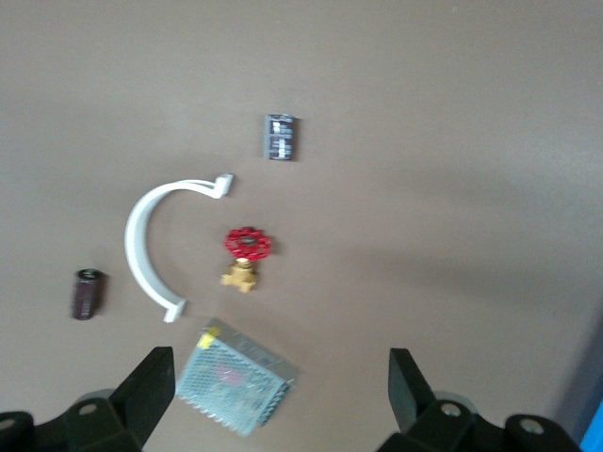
[INFO] fingertip plane to the curved white plastic clip: 28.5 centimetres
[INFO] required lateral move for the curved white plastic clip: left
[INFO] the red-handled brass valve lateral side relative to the gripper: left
[INFO] end effector lateral offset to the small dark cylindrical electrolytic capacitor: 26.9 centimetres to the left
[INFO] remaining stroke from fingertips to the small dark cylindrical electrolytic capacitor: 29.5 centimetres
